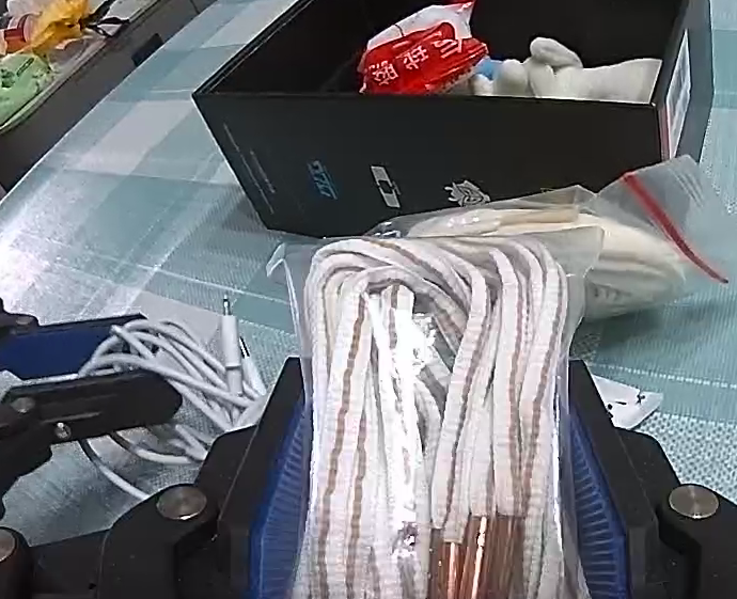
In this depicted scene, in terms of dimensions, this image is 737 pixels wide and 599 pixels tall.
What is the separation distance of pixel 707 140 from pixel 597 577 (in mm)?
215

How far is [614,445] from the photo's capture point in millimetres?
92

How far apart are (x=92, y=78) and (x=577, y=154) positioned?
984 mm

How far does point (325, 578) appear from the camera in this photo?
103mm

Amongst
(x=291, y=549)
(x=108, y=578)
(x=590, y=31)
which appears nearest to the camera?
(x=108, y=578)

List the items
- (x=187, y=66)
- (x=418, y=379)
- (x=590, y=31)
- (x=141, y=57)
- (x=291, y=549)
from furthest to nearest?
(x=141, y=57), (x=187, y=66), (x=590, y=31), (x=418, y=379), (x=291, y=549)

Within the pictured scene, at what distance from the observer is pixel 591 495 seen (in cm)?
8.9

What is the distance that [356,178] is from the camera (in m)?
0.231

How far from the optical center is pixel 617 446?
9.1 cm

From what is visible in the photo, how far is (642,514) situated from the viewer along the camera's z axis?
7.7cm

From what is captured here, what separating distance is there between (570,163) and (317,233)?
127 mm

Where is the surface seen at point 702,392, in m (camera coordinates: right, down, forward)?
(0.095, 0.029, 0.172)

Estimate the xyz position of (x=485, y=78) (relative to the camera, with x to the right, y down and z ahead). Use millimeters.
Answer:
(47, -89, 253)

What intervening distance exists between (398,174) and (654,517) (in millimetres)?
160

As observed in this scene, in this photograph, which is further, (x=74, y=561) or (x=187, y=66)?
(x=187, y=66)

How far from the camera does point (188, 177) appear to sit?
0.352 metres

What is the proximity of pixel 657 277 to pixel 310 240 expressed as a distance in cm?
15.5

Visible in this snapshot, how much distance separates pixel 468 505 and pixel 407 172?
135 millimetres

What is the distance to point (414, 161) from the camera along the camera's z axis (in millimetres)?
208

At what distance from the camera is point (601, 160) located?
169mm

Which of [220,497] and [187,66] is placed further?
[187,66]

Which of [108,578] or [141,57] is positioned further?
[141,57]

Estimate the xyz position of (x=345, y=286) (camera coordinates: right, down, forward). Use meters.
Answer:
(-0.004, -0.002, 0.124)
